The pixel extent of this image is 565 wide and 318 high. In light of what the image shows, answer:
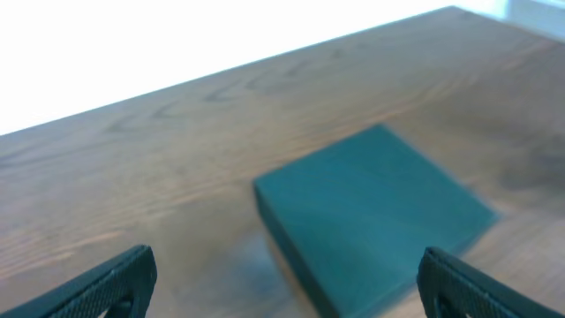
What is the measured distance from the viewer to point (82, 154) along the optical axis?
50.5 centimetres

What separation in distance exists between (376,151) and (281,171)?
0.124m

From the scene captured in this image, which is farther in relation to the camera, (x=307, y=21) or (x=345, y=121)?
(x=307, y=21)

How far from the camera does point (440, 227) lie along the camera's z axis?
0.287 metres

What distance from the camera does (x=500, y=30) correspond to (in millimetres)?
785

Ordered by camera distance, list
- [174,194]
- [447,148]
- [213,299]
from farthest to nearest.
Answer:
[447,148], [174,194], [213,299]

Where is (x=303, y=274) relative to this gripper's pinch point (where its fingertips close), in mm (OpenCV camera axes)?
(20, 85, 202)

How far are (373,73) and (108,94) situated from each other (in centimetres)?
58.5

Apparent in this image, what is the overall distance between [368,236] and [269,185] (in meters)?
0.121

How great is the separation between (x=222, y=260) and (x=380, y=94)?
447 mm

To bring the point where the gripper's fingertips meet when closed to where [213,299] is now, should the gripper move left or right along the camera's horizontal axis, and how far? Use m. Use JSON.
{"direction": "left", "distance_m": 0.081}

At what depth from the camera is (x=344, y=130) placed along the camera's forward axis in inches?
20.52

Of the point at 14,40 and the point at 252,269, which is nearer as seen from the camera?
the point at 252,269

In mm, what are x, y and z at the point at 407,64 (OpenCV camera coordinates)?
(289, -222, 673)

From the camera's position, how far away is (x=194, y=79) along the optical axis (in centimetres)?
66.6

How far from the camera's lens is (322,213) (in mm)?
305

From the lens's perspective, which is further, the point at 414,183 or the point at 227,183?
the point at 227,183

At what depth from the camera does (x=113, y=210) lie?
1.370 ft

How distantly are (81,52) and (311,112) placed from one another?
45.4cm

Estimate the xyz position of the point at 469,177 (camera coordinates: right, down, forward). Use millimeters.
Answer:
(282, 27, 435)

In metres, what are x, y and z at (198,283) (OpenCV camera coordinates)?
(-0.103, 0.148, 0.339)

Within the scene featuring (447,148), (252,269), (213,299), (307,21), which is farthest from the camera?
(307,21)

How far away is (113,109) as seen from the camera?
23.49 inches

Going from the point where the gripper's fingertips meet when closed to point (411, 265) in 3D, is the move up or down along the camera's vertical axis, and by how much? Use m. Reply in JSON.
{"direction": "down", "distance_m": 0.064}

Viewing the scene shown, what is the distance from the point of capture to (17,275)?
13.99 inches

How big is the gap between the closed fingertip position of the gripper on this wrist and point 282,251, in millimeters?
268

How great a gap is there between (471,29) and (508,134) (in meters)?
0.460
